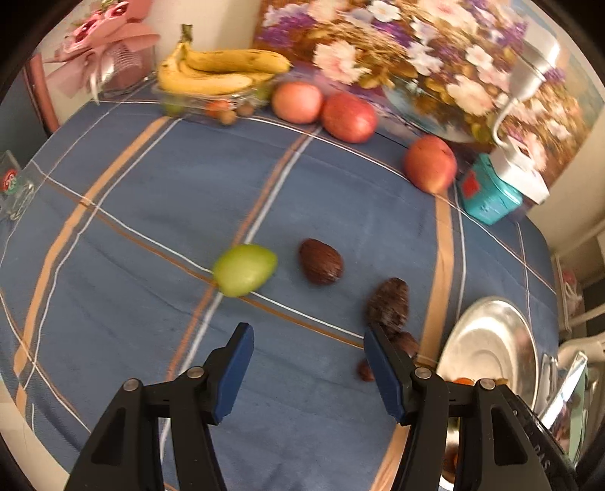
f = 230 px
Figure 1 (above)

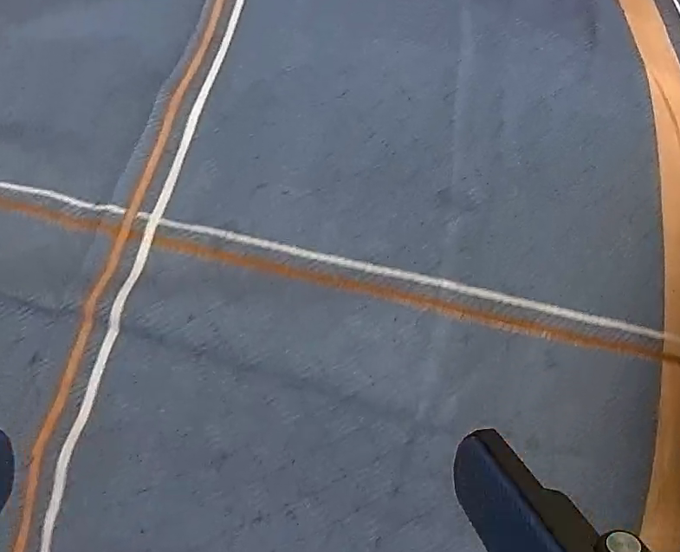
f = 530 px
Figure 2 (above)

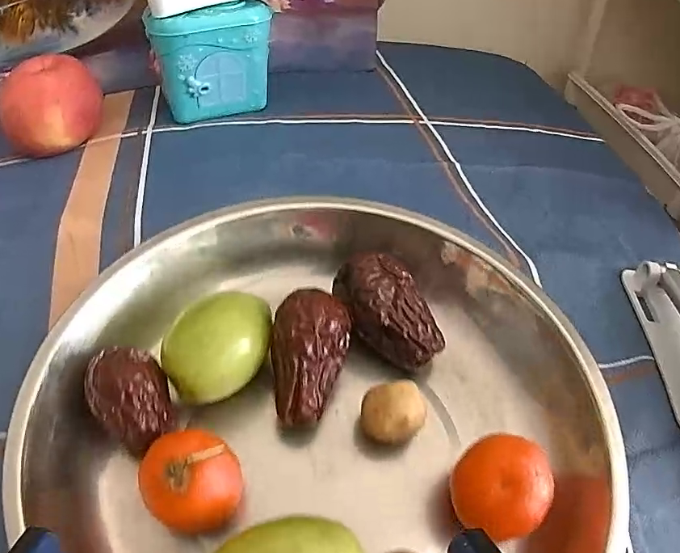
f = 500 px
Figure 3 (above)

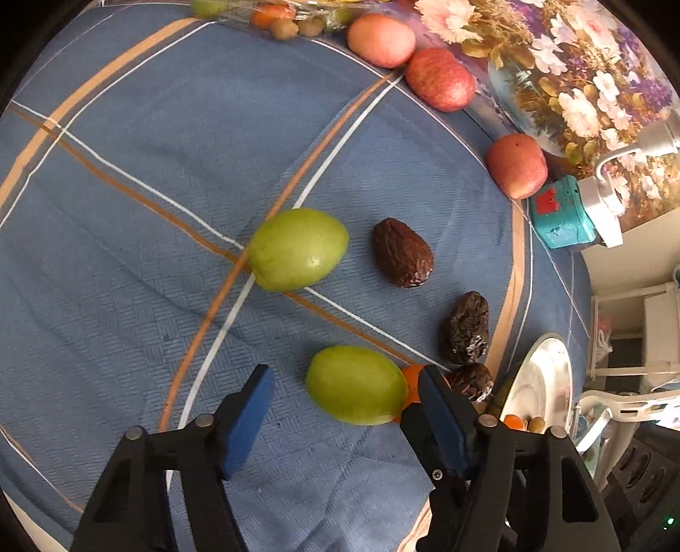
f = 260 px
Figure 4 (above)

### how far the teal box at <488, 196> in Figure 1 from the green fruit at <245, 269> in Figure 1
roughly 32.6 cm

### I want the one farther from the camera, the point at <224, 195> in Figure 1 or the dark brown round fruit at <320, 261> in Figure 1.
The point at <224, 195> in Figure 1, it's more distant.

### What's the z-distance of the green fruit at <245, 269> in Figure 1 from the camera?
Looks like 16.5 cm.

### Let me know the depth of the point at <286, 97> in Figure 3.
Estimated at 36.5 cm.

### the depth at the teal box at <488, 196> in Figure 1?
Around 24.2 cm.

